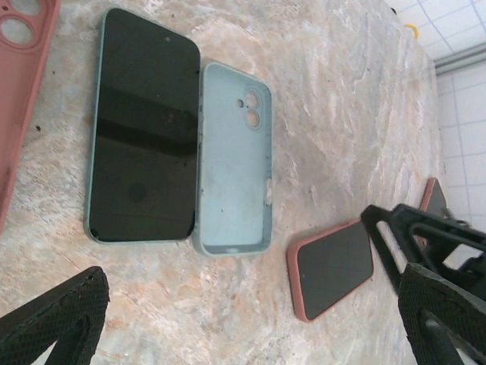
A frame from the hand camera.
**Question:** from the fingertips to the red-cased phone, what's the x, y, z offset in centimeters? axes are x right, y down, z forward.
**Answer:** (8.1, 6.1, 22.1)

